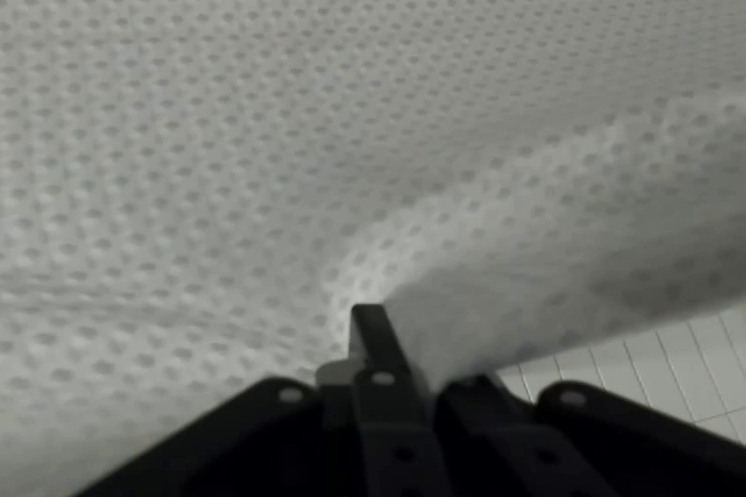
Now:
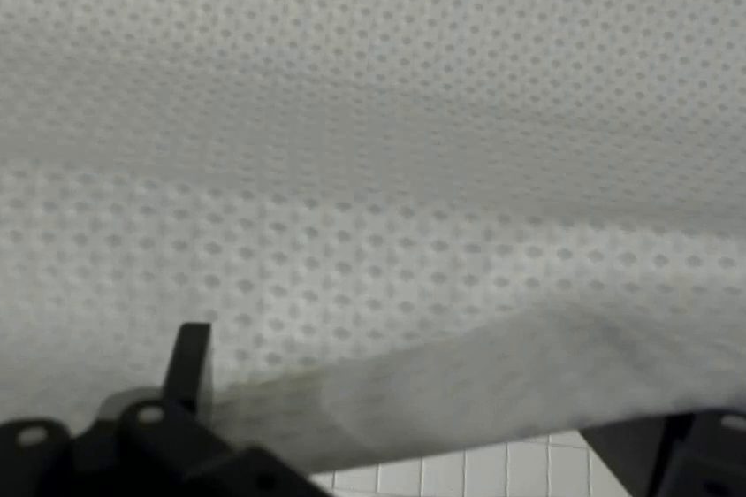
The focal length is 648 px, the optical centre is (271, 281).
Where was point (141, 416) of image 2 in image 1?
on the gripper
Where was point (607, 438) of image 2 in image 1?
on the gripper
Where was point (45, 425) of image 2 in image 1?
on the gripper
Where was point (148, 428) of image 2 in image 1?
on the gripper
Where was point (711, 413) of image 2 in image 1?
on the gripper
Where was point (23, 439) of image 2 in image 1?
on the gripper
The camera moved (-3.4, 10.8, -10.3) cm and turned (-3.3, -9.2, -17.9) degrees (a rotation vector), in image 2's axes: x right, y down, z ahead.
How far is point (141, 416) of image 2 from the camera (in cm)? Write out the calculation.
In image 1: it moves with the camera, so can't triangulate
Depth by eye ≈ 11.2 cm
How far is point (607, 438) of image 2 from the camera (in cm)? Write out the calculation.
In image 1: it moves with the camera, so can't triangulate
Depth by eye ≈ 14.1 cm
